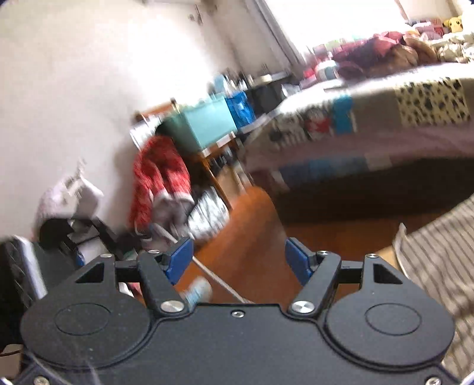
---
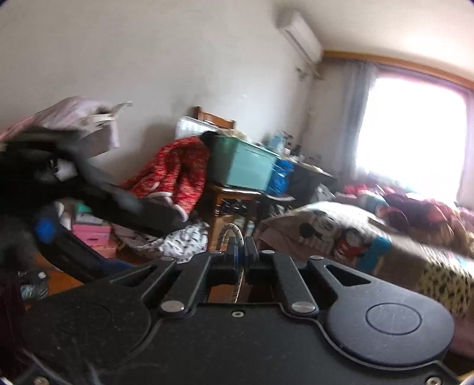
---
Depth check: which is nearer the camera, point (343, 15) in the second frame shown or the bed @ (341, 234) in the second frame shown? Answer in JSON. {"value": "bed @ (341, 234) in the second frame shown"}
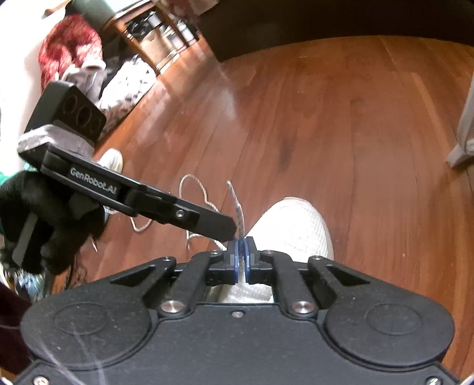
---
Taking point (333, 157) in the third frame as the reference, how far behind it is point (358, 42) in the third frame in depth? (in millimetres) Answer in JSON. {"value_mm": 126}
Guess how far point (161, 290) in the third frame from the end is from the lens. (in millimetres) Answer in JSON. {"value_mm": 64}
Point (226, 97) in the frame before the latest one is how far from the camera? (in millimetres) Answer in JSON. {"value_mm": 1709}
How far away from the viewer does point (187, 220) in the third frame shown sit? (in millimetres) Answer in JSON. {"value_mm": 151}
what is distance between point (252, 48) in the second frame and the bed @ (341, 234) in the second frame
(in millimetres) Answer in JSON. {"value_mm": 1790}
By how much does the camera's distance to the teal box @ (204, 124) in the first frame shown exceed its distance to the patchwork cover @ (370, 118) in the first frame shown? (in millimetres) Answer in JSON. {"value_mm": 801}
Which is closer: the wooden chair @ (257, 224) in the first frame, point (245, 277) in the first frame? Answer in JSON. {"value": "point (245, 277) in the first frame"}
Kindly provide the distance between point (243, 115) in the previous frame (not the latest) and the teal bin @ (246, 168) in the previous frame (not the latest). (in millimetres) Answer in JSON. {"value_mm": 730}
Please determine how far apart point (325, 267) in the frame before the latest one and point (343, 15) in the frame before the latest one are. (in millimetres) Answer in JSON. {"value_mm": 2710}
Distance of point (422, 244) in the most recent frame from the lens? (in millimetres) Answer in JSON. {"value_mm": 175}
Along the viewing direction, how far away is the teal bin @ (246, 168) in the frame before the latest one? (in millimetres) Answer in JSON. {"value_mm": 1416}
